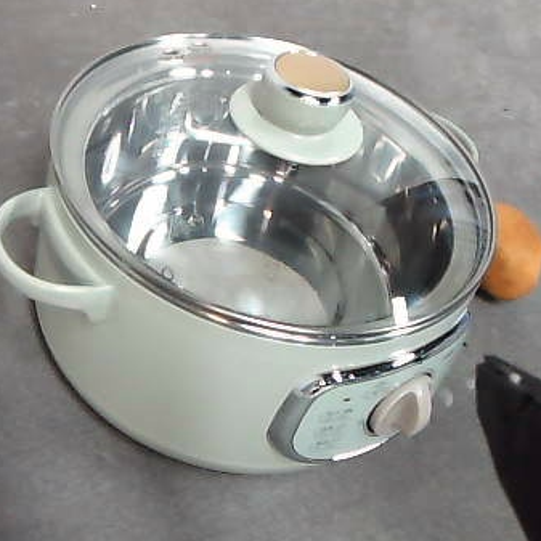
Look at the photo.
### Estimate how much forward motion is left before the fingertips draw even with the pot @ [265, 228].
36.0 cm in the pointing direction.

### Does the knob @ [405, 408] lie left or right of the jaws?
Right!

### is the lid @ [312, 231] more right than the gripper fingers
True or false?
true

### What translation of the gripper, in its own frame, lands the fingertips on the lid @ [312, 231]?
Shift 5.3 cm right, 9.6 cm down and 34.5 cm forward.

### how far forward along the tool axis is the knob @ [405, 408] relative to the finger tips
I'd say 18.3 cm.

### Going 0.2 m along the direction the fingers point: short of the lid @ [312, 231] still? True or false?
true

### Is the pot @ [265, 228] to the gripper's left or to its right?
Right, as far as I can tell.

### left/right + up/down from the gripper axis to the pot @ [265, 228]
In the gripper frame, pointing the fingers straight at the pot @ [265, 228] calls for a shift of 2.2 cm right and 9.9 cm down.

